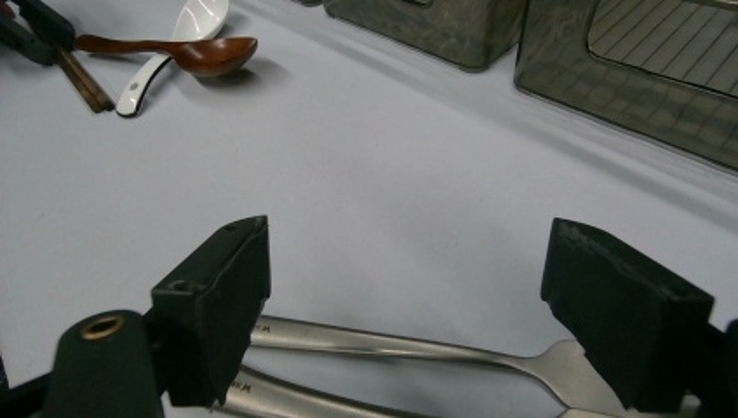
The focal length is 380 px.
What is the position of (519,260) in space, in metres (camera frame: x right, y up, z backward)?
(0.059, -0.019, -0.147)

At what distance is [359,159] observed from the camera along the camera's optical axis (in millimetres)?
193

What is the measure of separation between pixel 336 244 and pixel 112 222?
0.391ft

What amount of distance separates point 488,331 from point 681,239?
8.5 cm

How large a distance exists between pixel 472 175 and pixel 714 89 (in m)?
0.096

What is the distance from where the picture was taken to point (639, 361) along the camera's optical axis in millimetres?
65

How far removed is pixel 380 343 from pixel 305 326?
2.8cm

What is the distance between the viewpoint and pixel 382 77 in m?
0.235

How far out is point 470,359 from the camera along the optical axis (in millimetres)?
126

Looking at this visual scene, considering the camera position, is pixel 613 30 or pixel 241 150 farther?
pixel 613 30

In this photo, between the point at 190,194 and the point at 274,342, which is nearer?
the point at 274,342

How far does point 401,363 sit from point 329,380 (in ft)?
0.082

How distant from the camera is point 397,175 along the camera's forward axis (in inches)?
7.21

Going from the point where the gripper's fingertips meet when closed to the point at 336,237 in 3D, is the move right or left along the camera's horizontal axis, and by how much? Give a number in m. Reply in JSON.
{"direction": "left", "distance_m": 0.023}

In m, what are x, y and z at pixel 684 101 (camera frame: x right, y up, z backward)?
(0.131, 0.045, -0.155)

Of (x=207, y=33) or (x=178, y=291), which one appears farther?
(x=207, y=33)

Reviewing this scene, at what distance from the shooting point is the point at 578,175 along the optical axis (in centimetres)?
16.8

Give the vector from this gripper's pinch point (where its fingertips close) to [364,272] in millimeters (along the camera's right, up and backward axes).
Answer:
(-10, -17, -41)

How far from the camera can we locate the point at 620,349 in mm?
70

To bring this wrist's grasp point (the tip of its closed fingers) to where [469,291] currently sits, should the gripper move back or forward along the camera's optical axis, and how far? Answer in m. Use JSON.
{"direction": "forward", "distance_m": 0.030}

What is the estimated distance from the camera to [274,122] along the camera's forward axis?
0.727ft

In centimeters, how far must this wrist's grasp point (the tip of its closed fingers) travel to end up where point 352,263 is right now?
4.9

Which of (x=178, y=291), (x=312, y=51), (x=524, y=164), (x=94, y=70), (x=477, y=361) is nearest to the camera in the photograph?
(x=178, y=291)

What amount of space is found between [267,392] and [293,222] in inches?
2.93

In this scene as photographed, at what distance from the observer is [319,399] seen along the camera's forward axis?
0.119m

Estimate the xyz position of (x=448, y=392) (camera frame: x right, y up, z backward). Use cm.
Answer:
(2.6, -5.9, -12.1)

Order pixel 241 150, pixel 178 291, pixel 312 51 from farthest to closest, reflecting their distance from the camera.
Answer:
pixel 312 51 > pixel 241 150 > pixel 178 291
